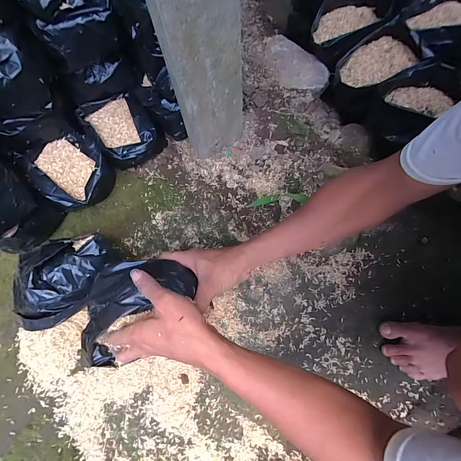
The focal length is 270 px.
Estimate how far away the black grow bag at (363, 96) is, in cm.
59.8
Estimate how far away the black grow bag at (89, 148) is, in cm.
54.3
